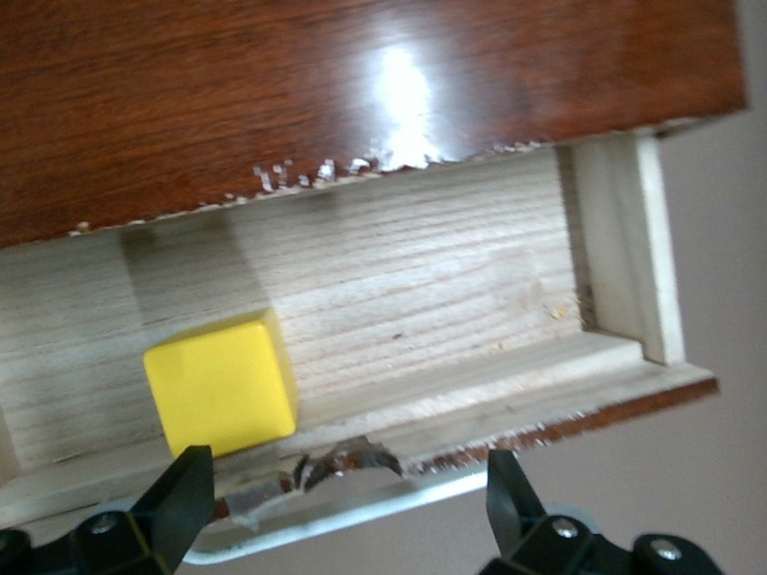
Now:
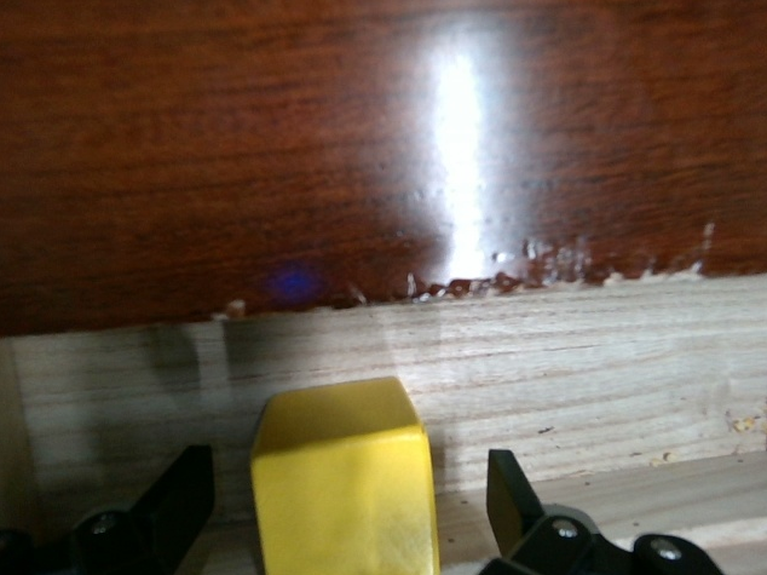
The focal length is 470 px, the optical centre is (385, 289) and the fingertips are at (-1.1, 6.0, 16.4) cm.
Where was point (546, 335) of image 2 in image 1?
[384, 261]
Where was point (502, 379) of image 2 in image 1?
[356, 299]
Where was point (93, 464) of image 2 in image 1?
[48, 401]
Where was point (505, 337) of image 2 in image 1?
[351, 266]
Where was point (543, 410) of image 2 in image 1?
[393, 320]
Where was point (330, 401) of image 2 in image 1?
[213, 324]
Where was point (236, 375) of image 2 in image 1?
[148, 321]
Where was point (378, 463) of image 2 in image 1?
[233, 348]
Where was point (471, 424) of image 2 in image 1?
[337, 337]
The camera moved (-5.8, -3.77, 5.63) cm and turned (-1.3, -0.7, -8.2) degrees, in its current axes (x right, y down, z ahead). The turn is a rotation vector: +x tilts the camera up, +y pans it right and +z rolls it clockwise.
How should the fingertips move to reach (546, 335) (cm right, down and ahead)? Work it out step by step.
In image 1: (384, 261)
Lens distortion: small
Without the rotation = (384, 261) rotated by (1.3, 0.7, 8.2) degrees = (394, 251)
Disparity in x = 394 - 546 = -152 px
Pixels from centre = 394 - 385 = 9 px
Depth = (focal length * move right - pixels from centre * move ahead) / disparity = (470 * (-5.8) - 9 * 5.63) / (-152) = (-2726 - 50.67) / (-152) = -2776.67 / (-152) = 18.3 cm
Right of the camera = (x - centre x) * depth / focal length = (546 - 385) * 18.3 / 470 = 6.3 cm
Down from the camera = (y - centre y) * depth / focal length = (335 - 289) * 18.3 / 470 = 1.8 cm
From the fingertips = (right, down, depth) - fingertips = (6.3, 1.8, 18.3) - (-1.1, 6.0, 16.4) = (7.4, -4.2, 1.9) cm
If I closed now, would that point be between the fingertips? no
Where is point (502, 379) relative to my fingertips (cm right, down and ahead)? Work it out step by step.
In image 1: (356, 299)
Lens distortion: small
Without the rotation = (356, 299) rotated by (1.3, 0.7, 8.2) degrees = (361, 285)
Disparity in x = 361 - 502 = -141 px
Pixels from centre = 361 - 385 = -24 px
Depth = (focal length * move right - pixels from centre * move ahead) / disparity = (470 * (-5.8) - (-24) * 5.63) / (-141) = (-2726 - (-135.12)) / (-141) = -2590.88 / (-141) = 18.4 cm
Right of the camera = (x - centre x) * depth / focal length = (502 - 385) * 18.4 / 470 = 4.6 cm
Down from the camera = (y - centre y) * depth / focal length = (379 - 289) * 18.4 / 470 = 3.5 cm
From the fingertips = (right, down, depth) - fingertips = (4.6, 3.5, 18.4) - (-1.1, 6.0, 16.4) = (5.7, -2.5, 2.0) cm
If I closed now, would that point be between the fingertips? no
